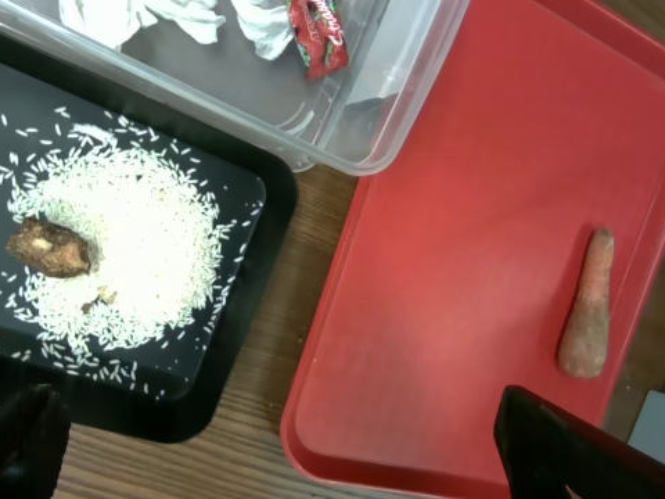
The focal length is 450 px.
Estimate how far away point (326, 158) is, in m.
0.21
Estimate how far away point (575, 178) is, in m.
0.37
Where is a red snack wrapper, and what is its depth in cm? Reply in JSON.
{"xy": [316, 22], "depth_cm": 26.5}
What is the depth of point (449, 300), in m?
0.36
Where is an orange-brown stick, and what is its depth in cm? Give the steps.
Pixel: (581, 351)
Endpoints: (576, 375), (613, 237)
Size in the image = sqrt((613 - 576)^2 + (375 - 237)^2) = 143 px
Physical size: about 12.0 cm
Distance from the camera = focal length * physical size / size in the image = 450 * 12.0 / 143 = 37.8 cm
